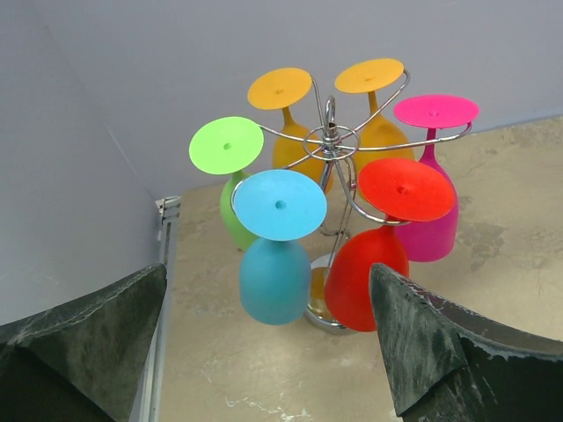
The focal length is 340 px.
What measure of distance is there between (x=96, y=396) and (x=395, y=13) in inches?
27.21

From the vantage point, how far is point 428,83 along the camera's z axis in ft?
2.316

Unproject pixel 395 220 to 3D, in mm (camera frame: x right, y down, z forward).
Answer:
(84, 5, 263)

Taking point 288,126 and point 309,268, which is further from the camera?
point 288,126

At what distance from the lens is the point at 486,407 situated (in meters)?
0.065

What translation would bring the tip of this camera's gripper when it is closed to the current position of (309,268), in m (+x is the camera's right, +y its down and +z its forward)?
(0.033, 0.034, 0.222)

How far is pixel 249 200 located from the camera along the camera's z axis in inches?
11.00

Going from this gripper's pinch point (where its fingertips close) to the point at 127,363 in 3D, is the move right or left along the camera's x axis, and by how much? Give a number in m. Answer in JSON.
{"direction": "left", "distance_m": 0.044}

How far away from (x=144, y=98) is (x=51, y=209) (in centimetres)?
28.2

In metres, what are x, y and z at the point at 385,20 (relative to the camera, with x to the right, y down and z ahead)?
(0.178, -0.344, 0.603)

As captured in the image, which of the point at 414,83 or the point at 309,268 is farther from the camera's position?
the point at 414,83

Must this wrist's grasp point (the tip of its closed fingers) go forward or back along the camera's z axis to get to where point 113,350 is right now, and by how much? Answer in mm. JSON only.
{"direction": "back", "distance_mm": 46}

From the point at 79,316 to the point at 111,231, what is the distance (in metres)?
0.566

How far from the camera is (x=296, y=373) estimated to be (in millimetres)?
513

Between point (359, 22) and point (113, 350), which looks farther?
point (359, 22)

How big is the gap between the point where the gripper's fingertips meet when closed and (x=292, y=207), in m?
0.135

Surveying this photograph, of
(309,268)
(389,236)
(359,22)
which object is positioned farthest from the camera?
(359,22)

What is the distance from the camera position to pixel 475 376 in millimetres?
68

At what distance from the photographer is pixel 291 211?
0.277m

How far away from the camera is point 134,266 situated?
649 mm

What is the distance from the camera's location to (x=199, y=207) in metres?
0.769

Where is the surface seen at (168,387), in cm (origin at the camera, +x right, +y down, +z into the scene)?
(-18.3, 27.0, 52.8)

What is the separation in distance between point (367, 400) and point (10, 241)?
1.611ft

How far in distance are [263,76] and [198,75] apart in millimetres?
268

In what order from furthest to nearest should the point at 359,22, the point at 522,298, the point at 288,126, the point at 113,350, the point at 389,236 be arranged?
the point at 359,22
the point at 522,298
the point at 288,126
the point at 389,236
the point at 113,350

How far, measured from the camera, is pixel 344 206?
0.703 metres

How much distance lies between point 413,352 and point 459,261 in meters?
0.556
